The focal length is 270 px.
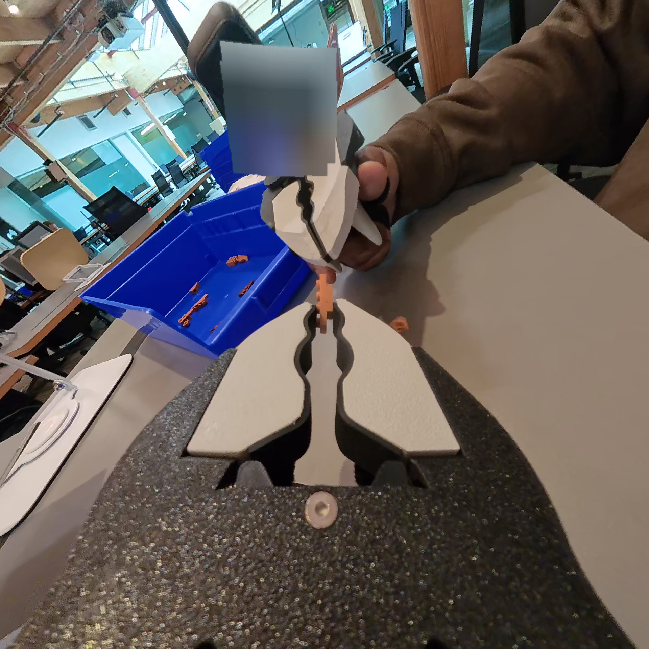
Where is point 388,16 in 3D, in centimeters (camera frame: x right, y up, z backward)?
(86.7, 416.6, -368.5)

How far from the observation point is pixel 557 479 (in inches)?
4.82

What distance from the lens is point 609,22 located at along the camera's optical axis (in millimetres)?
226

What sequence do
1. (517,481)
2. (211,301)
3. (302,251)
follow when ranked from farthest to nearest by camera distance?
1. (211,301)
2. (302,251)
3. (517,481)

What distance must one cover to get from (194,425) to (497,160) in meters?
0.347

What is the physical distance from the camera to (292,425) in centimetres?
6.9

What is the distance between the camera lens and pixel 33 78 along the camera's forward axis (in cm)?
457.5

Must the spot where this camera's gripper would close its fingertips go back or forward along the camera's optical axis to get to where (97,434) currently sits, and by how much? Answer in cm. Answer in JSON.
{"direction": "forward", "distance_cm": 17.8}

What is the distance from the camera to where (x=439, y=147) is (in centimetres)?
26.0

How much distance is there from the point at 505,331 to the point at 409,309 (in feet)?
0.235

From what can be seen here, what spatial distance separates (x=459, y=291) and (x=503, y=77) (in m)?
0.214

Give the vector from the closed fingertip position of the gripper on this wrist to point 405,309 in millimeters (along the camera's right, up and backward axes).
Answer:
(70, 4, -88)

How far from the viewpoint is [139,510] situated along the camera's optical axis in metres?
0.053

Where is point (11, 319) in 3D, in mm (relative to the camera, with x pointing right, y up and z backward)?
(-2875, 42, -2505)

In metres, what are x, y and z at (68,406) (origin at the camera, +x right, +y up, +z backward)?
(-0.366, -0.117, -0.389)

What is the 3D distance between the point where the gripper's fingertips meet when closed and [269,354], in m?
0.058

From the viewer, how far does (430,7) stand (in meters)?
1.159

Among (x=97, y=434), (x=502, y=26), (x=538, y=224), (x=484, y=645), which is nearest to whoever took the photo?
(x=484, y=645)

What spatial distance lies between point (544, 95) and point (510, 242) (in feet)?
0.492

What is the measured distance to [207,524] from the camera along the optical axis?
0.156 ft

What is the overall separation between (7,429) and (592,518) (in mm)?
1860

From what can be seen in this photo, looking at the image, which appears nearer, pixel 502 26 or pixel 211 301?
pixel 211 301

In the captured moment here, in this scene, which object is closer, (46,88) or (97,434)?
(97,434)

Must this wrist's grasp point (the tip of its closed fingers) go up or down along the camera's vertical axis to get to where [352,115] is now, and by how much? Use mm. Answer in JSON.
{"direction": "up", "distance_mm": 857}

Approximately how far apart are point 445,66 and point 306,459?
1811 millimetres

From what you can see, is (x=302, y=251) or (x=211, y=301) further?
(x=211, y=301)

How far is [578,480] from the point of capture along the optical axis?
119mm
